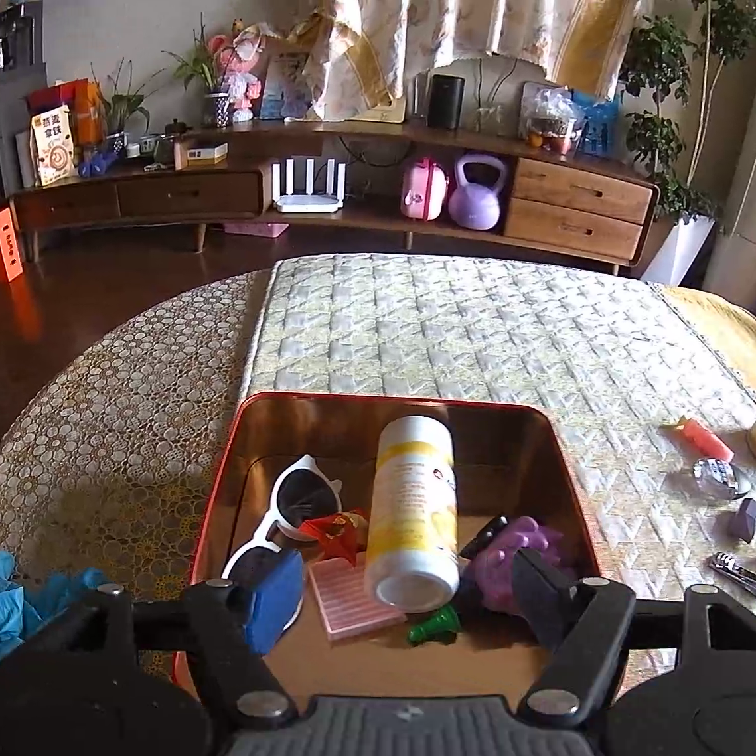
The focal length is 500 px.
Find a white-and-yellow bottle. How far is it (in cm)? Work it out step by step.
Position in the image: (414, 501)
Endpoints: (370, 515), (456, 515)
Size in pixels = 456 - 370 = 86 px
Actual size ~ 4.3 cm
Distance = focal length * actual size / size in pixels = 500 * 4.3 / 86 = 25.0 cm
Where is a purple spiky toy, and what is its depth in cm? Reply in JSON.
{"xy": [494, 573], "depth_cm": 22.6}
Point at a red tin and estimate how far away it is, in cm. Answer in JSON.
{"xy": [222, 474], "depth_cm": 23.1}
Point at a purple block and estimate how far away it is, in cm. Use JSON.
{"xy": [746, 521], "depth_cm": 30.1}
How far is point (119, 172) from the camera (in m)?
1.402
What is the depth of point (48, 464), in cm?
29.8
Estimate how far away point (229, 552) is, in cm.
25.6
